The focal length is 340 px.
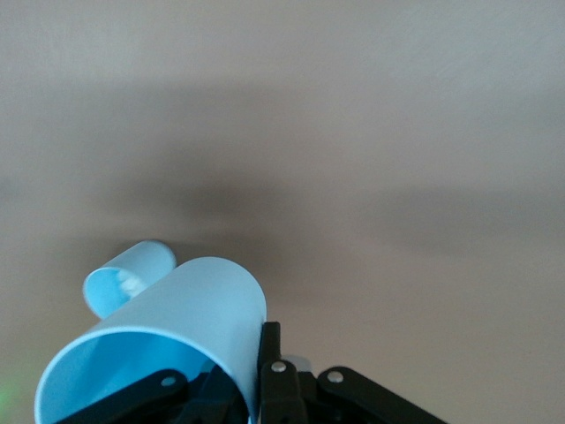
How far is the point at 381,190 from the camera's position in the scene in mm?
366

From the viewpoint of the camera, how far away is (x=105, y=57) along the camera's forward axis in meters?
0.345

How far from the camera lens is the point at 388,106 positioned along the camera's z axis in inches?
13.12

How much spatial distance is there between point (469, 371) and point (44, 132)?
1.942 feet

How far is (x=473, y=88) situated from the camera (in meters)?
0.319

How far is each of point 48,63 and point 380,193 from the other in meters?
0.377

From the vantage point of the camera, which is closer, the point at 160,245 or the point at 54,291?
the point at 160,245

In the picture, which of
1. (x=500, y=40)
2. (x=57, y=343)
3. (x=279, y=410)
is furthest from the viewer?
(x=57, y=343)

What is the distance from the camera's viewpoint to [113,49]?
1.119 feet

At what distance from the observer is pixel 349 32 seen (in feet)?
1.028

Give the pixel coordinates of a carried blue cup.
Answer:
(168,344)

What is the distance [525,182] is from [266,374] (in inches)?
13.83

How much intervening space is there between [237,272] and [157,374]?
6.5cm

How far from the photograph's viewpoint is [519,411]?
449mm

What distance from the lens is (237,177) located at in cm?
37.8

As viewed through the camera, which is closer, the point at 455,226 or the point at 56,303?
the point at 455,226

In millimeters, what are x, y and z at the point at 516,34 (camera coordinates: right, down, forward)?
(205, -158, 300)

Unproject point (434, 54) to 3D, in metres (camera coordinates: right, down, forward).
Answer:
(0.138, -0.146, 0.312)
